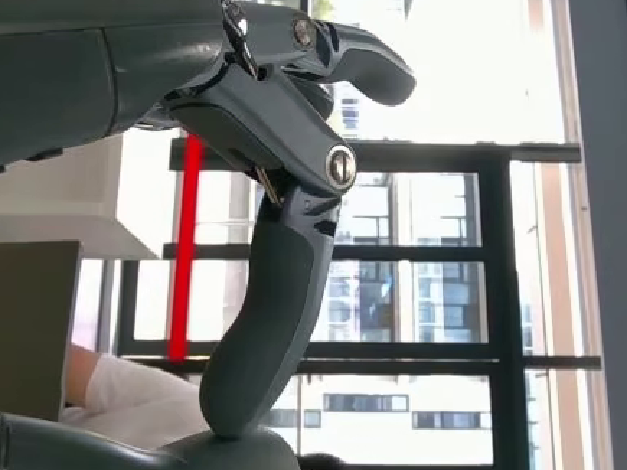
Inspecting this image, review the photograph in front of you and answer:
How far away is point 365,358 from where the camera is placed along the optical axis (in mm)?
3040

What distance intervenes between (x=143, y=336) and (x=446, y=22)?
236.2 centimetres

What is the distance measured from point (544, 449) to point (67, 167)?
9.376ft

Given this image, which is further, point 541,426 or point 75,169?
point 541,426

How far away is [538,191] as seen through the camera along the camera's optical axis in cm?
334.1

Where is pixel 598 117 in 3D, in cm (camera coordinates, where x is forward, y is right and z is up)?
(295.7, 134.9, 55.4)

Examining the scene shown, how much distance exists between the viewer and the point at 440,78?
3.419 m

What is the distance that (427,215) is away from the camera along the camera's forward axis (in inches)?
126.06

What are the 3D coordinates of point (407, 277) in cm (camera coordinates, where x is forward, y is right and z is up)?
(314.1, 47.2, -21.7)

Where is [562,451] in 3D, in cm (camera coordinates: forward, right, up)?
(288.6, 117.3, -102.2)

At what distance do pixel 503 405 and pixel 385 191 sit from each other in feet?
3.974

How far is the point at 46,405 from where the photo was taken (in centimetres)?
47.2

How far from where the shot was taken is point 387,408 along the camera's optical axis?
299.8cm

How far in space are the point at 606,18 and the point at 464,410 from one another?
2.042 m

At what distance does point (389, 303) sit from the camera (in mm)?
3116

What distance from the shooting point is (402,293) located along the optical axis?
3.121 metres

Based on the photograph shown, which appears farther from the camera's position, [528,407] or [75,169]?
[528,407]

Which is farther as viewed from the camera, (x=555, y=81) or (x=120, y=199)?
(x=555, y=81)

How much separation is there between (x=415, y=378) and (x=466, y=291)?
1.630 feet

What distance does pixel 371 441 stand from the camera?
2.966m

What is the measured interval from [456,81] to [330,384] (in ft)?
5.765
